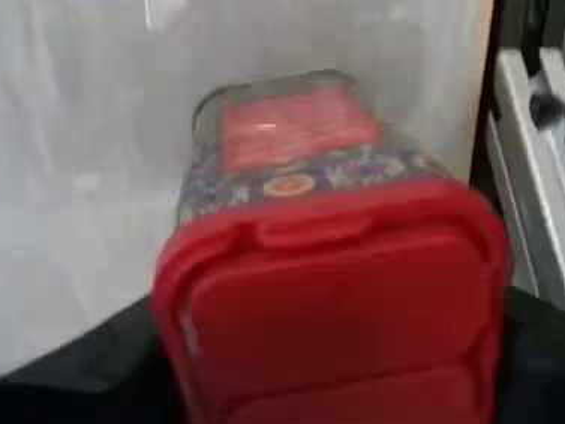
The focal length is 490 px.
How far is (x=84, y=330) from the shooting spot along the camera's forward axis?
17.1 cm

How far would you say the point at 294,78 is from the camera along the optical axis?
0.139m

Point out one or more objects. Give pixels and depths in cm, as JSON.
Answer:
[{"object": "red boxy tin", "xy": [324, 271], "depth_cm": 6.3}]

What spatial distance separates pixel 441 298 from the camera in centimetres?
6.7

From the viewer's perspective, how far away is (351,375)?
0.070m

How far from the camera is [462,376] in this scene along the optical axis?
7.3 centimetres

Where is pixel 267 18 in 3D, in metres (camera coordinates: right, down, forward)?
(-0.004, -0.053, 0.131)

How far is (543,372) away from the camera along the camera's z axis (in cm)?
7.0

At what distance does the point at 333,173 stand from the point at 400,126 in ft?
0.272

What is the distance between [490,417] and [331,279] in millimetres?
44

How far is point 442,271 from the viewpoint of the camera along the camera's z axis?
65mm

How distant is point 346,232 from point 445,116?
103 mm

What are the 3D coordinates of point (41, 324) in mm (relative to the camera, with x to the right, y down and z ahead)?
(-83, 38, 168)

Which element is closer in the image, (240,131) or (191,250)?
(191,250)

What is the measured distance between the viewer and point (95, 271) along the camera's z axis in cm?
16.1

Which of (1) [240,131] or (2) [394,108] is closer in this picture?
(1) [240,131]

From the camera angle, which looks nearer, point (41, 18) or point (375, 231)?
point (375, 231)
